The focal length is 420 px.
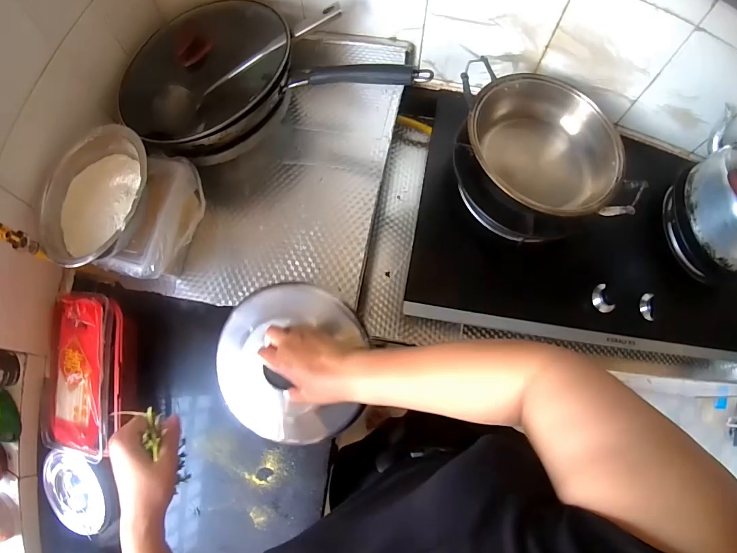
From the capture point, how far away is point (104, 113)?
579 millimetres

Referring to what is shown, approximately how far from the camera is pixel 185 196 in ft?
1.790

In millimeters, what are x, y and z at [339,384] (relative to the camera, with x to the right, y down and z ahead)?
(-32, 113, 428)

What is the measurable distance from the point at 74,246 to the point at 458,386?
1.637 feet

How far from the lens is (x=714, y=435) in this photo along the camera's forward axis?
1.199 metres

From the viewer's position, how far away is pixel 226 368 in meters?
0.527

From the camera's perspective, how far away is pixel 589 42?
51.3cm

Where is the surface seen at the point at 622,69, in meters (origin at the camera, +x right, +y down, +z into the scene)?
(0.417, -0.353, 0.545)

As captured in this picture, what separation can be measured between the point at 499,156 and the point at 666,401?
1.309 metres

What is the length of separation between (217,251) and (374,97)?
0.364 m

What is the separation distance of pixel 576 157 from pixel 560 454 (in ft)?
1.702

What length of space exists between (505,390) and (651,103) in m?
0.630

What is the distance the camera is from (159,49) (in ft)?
1.803

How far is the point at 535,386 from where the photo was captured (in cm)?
30.7

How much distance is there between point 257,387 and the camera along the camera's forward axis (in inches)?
20.96

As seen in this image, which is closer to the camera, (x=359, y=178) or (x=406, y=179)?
(x=359, y=178)

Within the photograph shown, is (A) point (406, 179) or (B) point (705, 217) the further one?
(A) point (406, 179)

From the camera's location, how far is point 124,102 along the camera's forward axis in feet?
1.716

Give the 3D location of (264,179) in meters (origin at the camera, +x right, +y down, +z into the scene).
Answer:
(-0.167, -0.154, 0.642)

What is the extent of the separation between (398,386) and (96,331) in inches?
16.42
